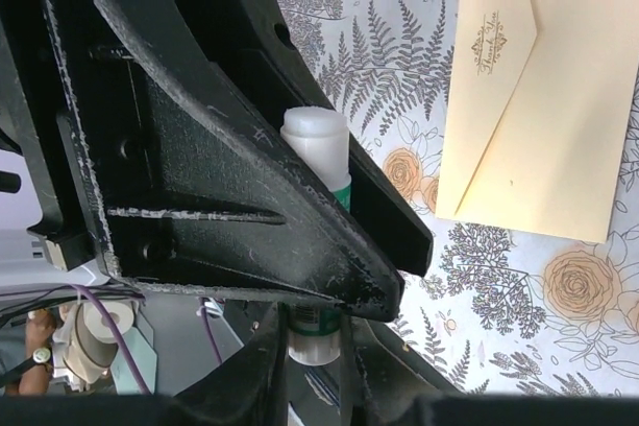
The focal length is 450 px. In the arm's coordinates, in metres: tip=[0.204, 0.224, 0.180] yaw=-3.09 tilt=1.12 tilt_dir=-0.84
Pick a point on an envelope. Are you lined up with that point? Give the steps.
Envelope: pixel (545, 65)
Going straight down, the gripper lands at: (561, 268)
Error right in the image: about -0.013 m
Error up in the image: about 0.114 m
Image right, in the arm's axes = (cos(yaw), sin(yaw)) = (cos(-3.09), sin(-3.09)) = (-0.999, -0.052)
Image up, in the arm's axes = (-sin(yaw), cos(yaw)) = (0.052, -0.999)
Move = error right * image right + error up * image up = -0.013 * (-0.999, -0.052) + 0.114 * (0.052, -0.999) = (0.019, -0.113) m
Target = tip + move = (0.204, 0.224) + (0.019, -0.113) = (0.223, 0.111) m
Length of the move = sqrt(0.019^2 + (-0.113)^2) = 0.115 m
Lined up (within 0.02 m)? 0.115 >= 0.02, so no
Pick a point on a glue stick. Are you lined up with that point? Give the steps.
Glue stick: pixel (315, 133)
Going straight down, the gripper lands at: (561, 268)
Error right in the image: about 0.030 m (measured in the arm's xy plane; from this camera angle, the point appears left of the landing spot)
Error up in the image: about 0.051 m
Image right, in the arm's axes = (cos(yaw), sin(yaw)) = (cos(-3.09), sin(-3.09)) = (-0.999, -0.052)
Image up, in the arm's axes = (-sin(yaw), cos(yaw)) = (0.052, -0.999)
Move = error right * image right + error up * image up = 0.030 * (-0.999, -0.052) + 0.051 * (0.052, -0.999) = (-0.027, -0.053) m
Target = tip + move = (0.204, 0.224) + (-0.027, -0.053) = (0.177, 0.171) m
Length of the move = sqrt((-0.027)^2 + (-0.053)^2) = 0.059 m
Lined up (within 0.02 m)? 0.059 >= 0.02, so no
